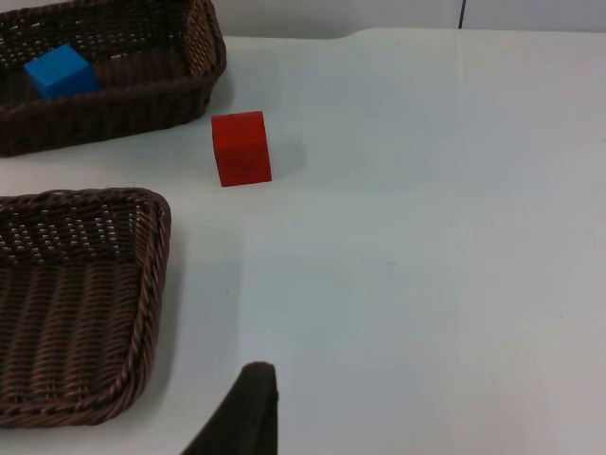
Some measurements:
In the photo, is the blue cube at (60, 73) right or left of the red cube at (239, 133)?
left
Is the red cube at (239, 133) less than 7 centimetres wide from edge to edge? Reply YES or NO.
YES
